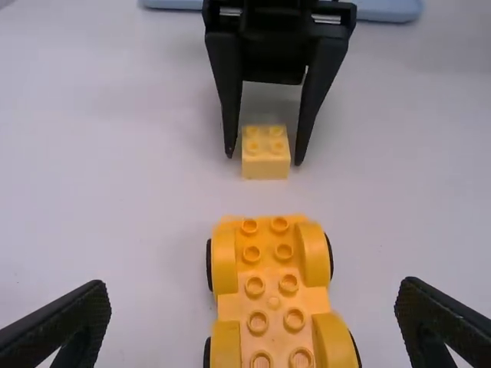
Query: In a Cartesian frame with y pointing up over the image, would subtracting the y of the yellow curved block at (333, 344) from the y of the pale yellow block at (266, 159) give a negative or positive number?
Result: Positive
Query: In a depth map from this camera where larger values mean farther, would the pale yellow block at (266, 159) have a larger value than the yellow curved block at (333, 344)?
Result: Yes
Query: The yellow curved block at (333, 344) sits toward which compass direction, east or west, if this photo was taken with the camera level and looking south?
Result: West
